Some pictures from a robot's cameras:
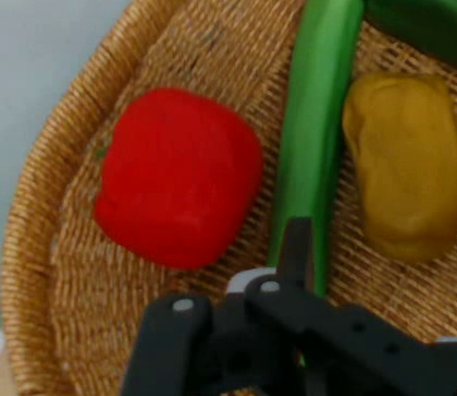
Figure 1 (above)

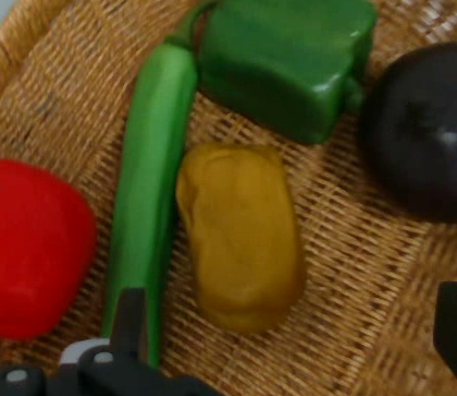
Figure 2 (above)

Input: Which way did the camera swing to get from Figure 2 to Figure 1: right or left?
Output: left
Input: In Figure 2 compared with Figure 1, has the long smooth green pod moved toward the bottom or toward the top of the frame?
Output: toward the bottom
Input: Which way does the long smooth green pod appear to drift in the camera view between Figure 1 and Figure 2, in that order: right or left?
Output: left
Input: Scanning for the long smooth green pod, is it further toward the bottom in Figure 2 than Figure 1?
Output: yes
